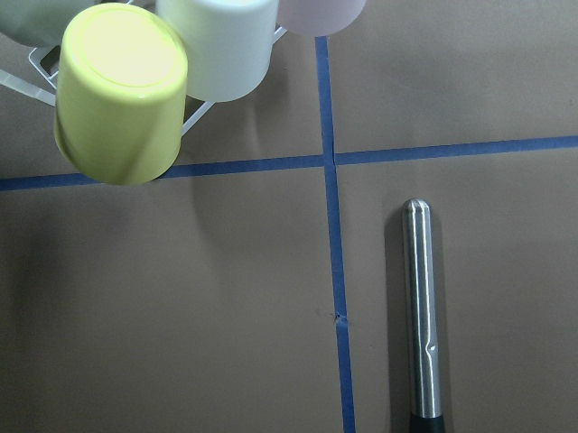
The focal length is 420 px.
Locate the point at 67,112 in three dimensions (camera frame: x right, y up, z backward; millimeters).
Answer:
(-114, 55, -214)

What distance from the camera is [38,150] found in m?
0.349

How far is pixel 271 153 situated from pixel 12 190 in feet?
0.718

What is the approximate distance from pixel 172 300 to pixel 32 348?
125mm

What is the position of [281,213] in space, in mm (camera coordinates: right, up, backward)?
(-7, 5, -350)

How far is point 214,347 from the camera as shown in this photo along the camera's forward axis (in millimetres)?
352

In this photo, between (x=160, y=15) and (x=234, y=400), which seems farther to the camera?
(x=234, y=400)

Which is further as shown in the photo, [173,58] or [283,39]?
[283,39]

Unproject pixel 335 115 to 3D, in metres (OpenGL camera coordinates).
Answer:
(0.038, 0.086, -0.349)

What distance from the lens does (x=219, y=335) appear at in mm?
352

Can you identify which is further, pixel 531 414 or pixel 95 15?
pixel 531 414

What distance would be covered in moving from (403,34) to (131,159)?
9.66 inches

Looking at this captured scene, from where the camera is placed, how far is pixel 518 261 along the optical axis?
35.1 centimetres

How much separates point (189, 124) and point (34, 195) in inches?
5.60

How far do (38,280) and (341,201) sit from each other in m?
0.262

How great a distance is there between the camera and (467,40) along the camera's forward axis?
1.141ft

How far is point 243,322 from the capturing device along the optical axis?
0.352m

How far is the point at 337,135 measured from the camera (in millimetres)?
349

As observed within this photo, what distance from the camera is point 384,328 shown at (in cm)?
35.2

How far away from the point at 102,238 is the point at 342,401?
24.3cm

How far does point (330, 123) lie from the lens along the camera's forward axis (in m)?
0.349
